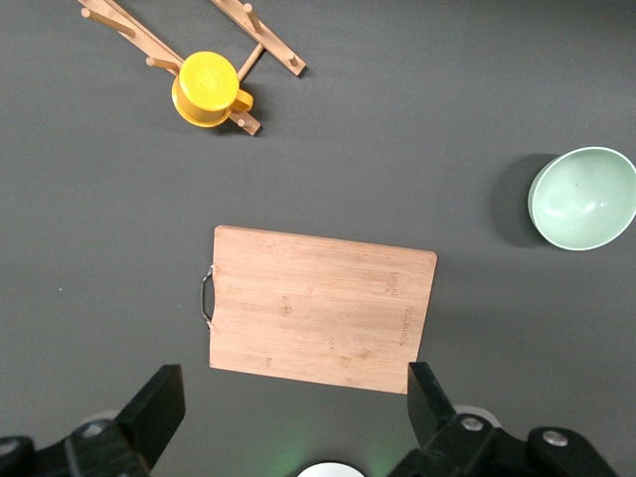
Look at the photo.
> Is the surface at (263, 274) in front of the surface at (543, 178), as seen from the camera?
No
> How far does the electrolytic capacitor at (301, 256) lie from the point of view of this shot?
No electrolytic capacitor visible
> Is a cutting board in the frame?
Yes
